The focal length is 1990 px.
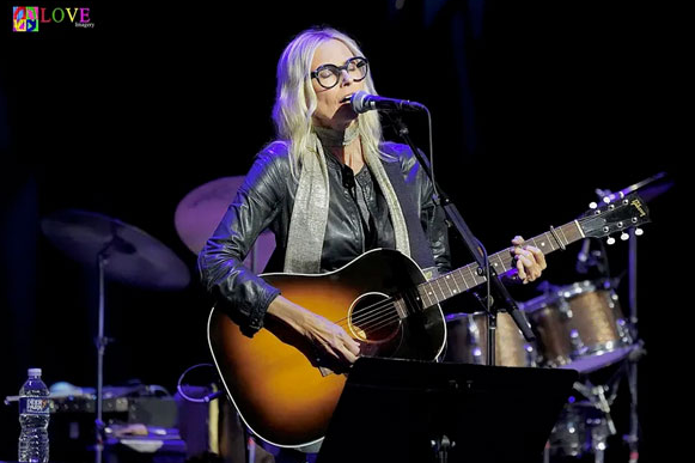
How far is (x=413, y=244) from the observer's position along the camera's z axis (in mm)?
8008

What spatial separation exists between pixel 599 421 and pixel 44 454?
19.7 ft

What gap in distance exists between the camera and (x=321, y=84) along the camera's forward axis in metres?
8.17

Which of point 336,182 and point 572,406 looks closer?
point 336,182

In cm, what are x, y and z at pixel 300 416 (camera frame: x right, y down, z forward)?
(-18, 70, 749)

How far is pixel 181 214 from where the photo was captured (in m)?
12.1

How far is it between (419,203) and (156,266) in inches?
202

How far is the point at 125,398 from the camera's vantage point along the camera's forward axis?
13.3 metres

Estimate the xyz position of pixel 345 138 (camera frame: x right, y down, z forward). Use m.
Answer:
(-0.01, -0.39, 8.32)

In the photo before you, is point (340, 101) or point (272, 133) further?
point (272, 133)

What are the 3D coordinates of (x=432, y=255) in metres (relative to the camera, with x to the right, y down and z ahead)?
(0.35, 0.10, 8.20)

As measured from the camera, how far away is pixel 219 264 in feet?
25.0

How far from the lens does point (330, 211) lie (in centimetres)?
805

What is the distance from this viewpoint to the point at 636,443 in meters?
14.3

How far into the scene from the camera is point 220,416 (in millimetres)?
12344

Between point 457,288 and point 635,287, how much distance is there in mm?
7063

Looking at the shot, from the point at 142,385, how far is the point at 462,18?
3.59 metres

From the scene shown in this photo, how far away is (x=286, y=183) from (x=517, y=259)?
1.05 metres

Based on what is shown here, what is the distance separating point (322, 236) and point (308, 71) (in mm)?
730

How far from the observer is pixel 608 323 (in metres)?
14.2

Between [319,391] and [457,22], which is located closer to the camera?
[319,391]
